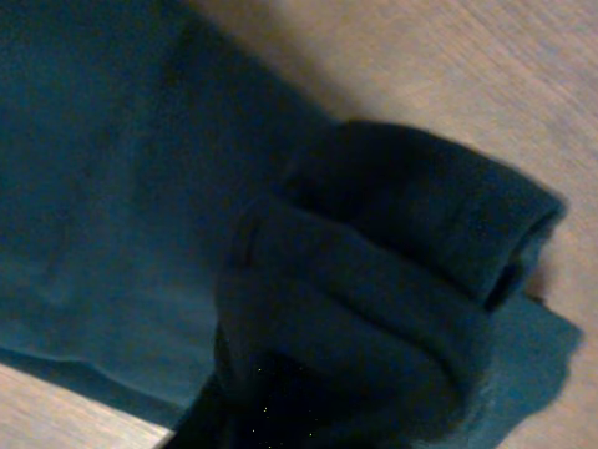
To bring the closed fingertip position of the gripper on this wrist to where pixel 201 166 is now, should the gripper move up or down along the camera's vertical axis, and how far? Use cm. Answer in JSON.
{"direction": "up", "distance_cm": 6.0}

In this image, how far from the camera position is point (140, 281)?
7.23 inches

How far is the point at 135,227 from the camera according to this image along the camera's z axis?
0.178 m

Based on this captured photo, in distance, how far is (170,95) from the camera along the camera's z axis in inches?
6.52

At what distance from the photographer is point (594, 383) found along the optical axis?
24.4 centimetres

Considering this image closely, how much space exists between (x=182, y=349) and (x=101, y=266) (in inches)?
2.22

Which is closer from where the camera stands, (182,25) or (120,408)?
(182,25)

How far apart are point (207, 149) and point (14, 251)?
0.321ft

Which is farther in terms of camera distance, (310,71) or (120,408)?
(120,408)

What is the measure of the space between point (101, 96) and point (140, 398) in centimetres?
14.8

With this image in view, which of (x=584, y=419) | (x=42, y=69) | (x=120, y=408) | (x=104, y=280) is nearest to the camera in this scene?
(x=42, y=69)

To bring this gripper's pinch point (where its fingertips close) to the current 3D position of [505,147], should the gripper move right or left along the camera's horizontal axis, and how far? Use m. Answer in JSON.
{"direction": "right", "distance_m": 0.105}

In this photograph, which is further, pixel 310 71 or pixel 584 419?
pixel 584 419

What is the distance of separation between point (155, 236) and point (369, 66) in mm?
122

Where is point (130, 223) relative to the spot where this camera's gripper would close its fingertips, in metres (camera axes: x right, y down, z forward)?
(-0.068, -0.035, 0.082)

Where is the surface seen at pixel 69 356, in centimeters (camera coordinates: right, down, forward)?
(-11.2, 6.4, 18.7)

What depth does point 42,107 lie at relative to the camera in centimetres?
15.7

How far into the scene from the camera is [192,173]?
0.177m

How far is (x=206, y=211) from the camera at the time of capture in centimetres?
18.1

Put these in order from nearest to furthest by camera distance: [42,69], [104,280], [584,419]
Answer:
[42,69] → [104,280] → [584,419]

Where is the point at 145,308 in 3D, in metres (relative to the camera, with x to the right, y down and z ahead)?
(-0.073, 0.040, 0.187)

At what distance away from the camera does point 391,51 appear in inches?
7.05

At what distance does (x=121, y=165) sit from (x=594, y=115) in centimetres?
22.0

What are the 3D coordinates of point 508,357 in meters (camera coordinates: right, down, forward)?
(0.113, 0.072, 0.228)

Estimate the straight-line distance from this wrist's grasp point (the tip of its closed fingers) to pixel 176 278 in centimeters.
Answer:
10.5

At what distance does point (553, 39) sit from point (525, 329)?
14.4cm

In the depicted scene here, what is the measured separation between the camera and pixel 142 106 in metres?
0.164
